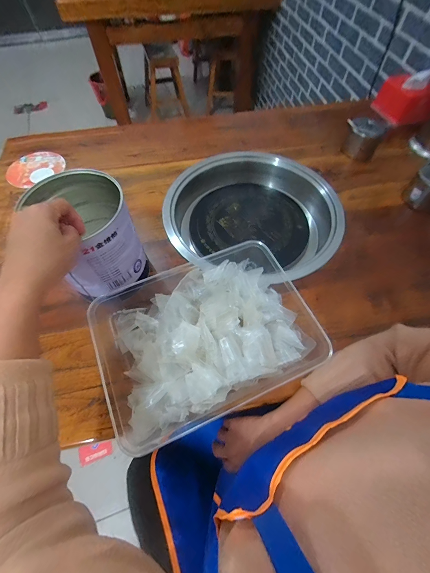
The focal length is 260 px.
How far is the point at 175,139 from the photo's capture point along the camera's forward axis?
0.71 metres

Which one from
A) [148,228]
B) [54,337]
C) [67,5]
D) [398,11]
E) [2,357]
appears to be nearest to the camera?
[2,357]

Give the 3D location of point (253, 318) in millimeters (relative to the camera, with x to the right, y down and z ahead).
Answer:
(62, 52, 417)

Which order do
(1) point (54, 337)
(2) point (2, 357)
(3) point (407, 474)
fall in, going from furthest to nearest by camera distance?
(1) point (54, 337) → (2) point (2, 357) → (3) point (407, 474)

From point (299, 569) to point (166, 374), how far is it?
0.25 m

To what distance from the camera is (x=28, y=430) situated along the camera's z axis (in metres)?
0.21

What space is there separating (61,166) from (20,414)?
65.0 centimetres

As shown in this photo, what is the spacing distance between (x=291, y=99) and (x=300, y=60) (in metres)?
0.20

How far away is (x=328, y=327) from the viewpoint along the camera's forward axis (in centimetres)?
44.9

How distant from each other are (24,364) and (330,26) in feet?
5.47

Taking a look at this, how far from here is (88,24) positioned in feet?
4.70

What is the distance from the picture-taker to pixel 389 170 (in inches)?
25.95

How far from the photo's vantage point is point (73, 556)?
168mm

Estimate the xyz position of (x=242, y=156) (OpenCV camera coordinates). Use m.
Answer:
(0.072, -0.337, 0.669)

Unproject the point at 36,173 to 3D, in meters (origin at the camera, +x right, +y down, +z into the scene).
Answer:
(-0.437, -0.277, 0.631)

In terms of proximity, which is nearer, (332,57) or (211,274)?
(211,274)

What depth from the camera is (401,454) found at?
0.18 meters

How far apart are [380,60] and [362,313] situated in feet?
3.25

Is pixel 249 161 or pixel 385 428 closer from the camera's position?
pixel 385 428

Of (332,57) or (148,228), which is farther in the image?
(332,57)

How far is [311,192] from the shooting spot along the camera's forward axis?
651 mm

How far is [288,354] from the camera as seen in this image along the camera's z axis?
39.1cm

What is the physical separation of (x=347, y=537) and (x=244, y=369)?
0.697 feet
